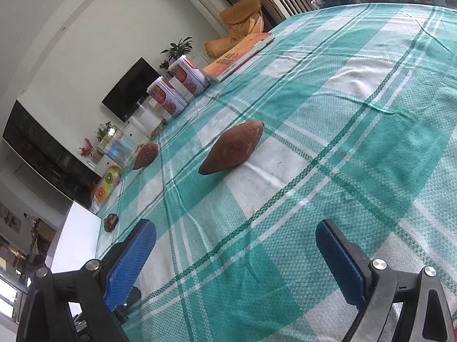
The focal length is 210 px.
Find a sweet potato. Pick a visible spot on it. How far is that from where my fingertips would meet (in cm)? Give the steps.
Where the fingertips would meet: pixel (236, 220), depth ~ 12.9 cm
Sweet potato: pixel (234, 146), depth ~ 22.7 cm
Ahead = object depth - fingertip depth = 22.7 - 12.9 = 9.8 cm
Right of the fingertips ~ -0.1 cm
Down from the fingertips ~ -5.5 cm
Total distance = sqrt(ahead**2 + right**2 + down**2) = sqrt(9.8**2 + (-0.1)**2 + (-5.5)**2) = 11.2 cm
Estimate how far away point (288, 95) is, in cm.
27.1
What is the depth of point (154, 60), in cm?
248.4
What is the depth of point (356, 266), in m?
0.065
